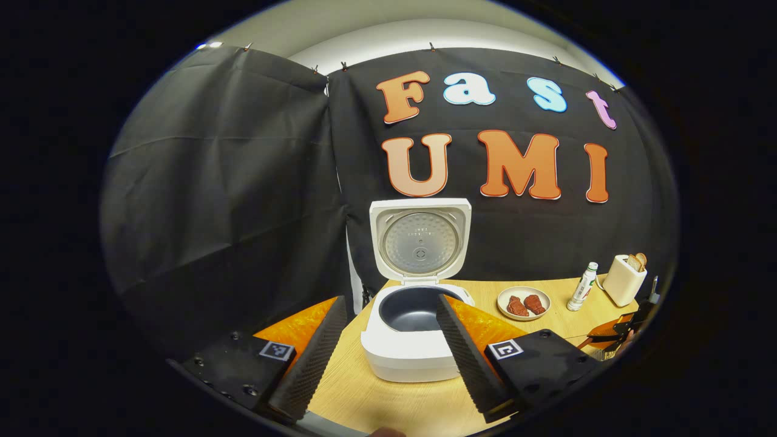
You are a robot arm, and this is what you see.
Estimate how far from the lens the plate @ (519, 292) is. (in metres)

0.535 metres

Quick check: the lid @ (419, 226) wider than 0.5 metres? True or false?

false

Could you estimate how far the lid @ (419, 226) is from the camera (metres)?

0.448 metres

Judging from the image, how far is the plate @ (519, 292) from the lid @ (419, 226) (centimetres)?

48.8 centimetres

